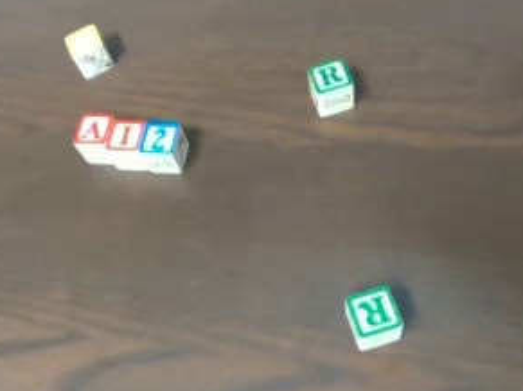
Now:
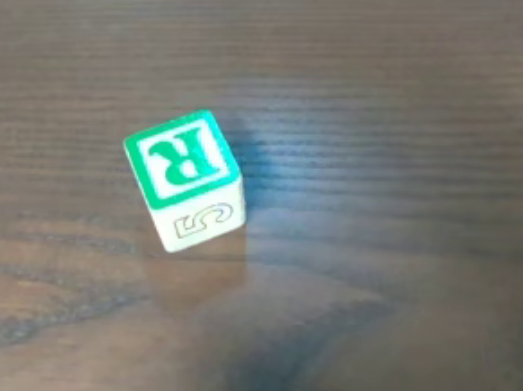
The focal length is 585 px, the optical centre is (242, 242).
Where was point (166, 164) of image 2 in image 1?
[366, 314]
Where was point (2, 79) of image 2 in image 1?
[267, 240]
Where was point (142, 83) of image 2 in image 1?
[345, 248]
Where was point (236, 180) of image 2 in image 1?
[400, 325]
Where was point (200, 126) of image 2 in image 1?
[383, 295]
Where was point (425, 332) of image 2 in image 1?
out of view
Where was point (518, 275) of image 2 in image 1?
out of view
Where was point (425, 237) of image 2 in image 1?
[497, 354]
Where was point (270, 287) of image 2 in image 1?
[413, 374]
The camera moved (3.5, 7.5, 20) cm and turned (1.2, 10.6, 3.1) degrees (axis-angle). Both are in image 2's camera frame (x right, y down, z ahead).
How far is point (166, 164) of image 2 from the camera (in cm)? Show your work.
Match in image 1: (366, 314)
Lens distortion: small
Corrected for the turn = (366, 314) rotated by (-1.2, -10.6, -3.1) degrees = (260, 321)
Disparity in y = 321 - 164 = 157 px
Pixels from centre = 321 - 242 = 79 px
Depth = (focal length * move down - pixels from centre * move ahead) / disparity = (585 * 7.5 - 79 * 20) / 157 = (4387.5 - 1580) / 157 = 2807.5 / 157 = 17.9 cm
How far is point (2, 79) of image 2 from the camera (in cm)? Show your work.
Match in image 1: (267, 240)
Lens distortion: small
Corrected for the turn = (267, 240) rotated by (-1.2, -10.6, -3.1) degrees = (158, 254)
Disparity in y = 254 - 79 = 175 px
Pixels from centre = 254 - 242 = 12 px
Depth = (focal length * move down - pixels from centre * move ahead) / disparity = (585 * 7.5 - 12 * 20) / 175 = (4387.5 - 240) / 175 = 4147.5 / 175 = 23.7 cm
